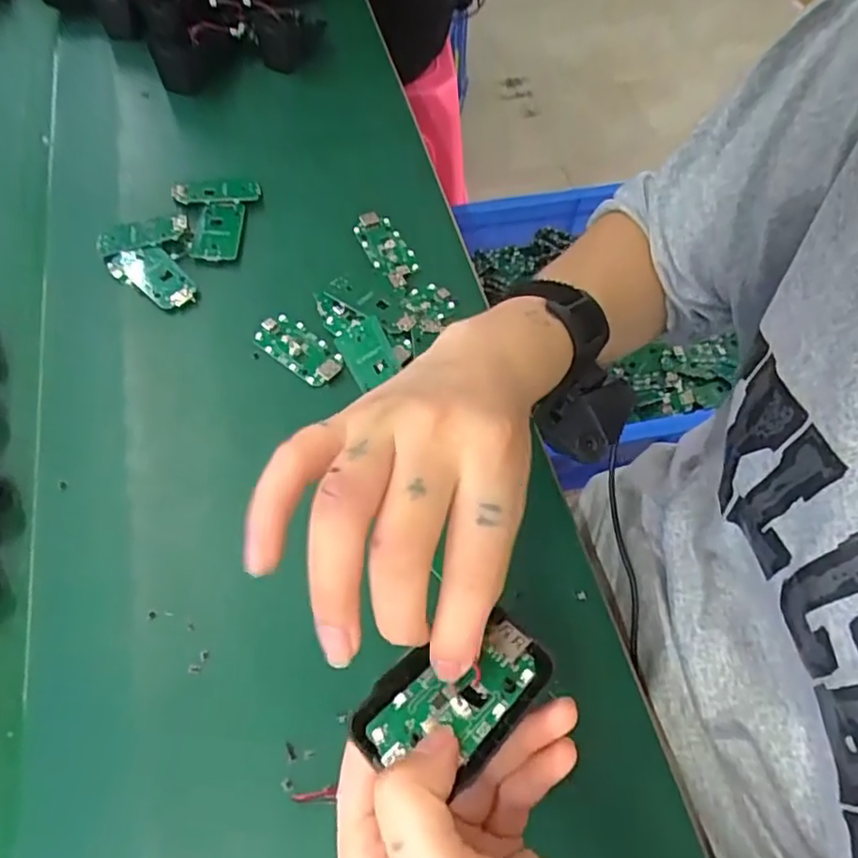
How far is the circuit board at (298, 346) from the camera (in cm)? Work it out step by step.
Opposite edges: (262, 321), (335, 377)
Physical size ~ 6.1 cm
Apparent size = sqrt((335 - 262)**2 + (377 - 321)**2) = 92 px
Focal length ~ 620 px
Distance = focal length * physical size / apparent size = 620 * 6.1 / 92 = 41.1 cm
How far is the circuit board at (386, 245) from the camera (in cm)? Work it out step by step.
Opposite edges: (359, 216), (407, 282)
Physical size ~ 6.0 cm
Apparent size = sqrt((407 - 359)**2 + (282 - 216)**2) = 82 px
Distance = focal length * physical size / apparent size = 620 * 6.0 / 82 = 45.4 cm
